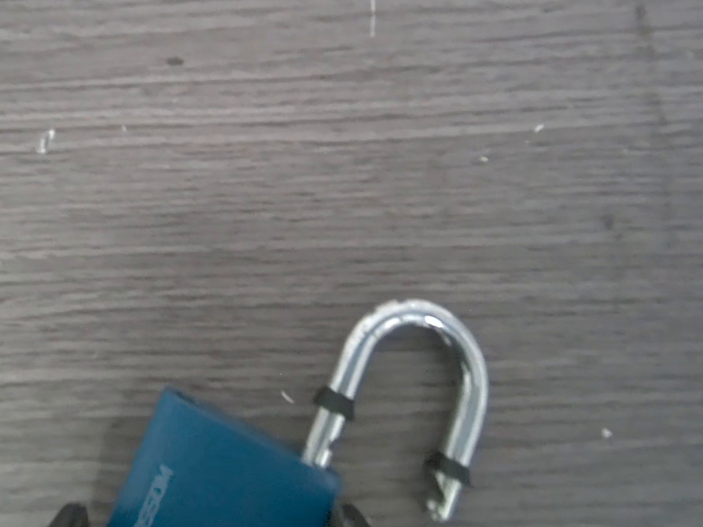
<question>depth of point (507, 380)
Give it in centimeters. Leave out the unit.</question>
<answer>12.1</answer>
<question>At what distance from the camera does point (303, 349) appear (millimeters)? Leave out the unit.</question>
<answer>111</answer>
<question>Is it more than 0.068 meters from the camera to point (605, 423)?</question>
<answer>yes</answer>
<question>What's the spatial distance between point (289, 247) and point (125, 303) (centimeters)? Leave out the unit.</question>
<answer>3.8</answer>
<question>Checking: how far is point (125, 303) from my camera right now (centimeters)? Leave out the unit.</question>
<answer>10.2</answer>
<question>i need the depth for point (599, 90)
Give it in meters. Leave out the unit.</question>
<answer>0.136</answer>
